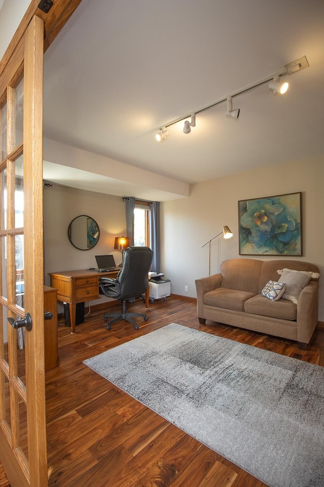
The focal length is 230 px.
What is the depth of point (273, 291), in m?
2.975
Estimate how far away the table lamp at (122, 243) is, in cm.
443.8
